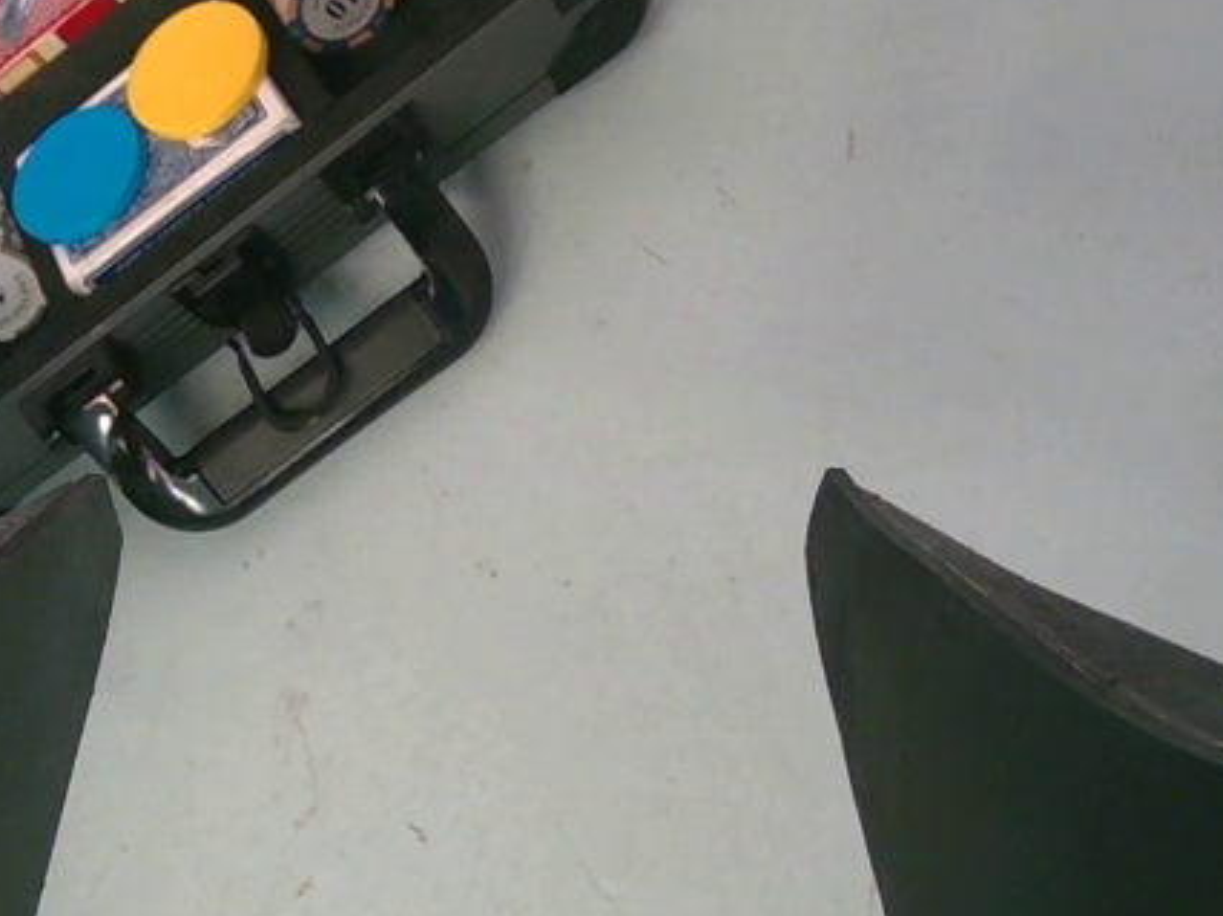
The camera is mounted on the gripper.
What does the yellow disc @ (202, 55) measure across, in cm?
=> 4.9 centimetres
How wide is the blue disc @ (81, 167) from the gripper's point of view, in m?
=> 0.050 metres
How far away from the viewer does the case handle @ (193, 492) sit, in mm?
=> 390 millimetres
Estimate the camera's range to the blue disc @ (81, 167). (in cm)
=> 40.4 centimetres
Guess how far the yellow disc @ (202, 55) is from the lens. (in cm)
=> 40.2 centimetres
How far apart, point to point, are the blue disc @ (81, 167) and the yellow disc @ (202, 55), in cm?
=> 5.4 centimetres
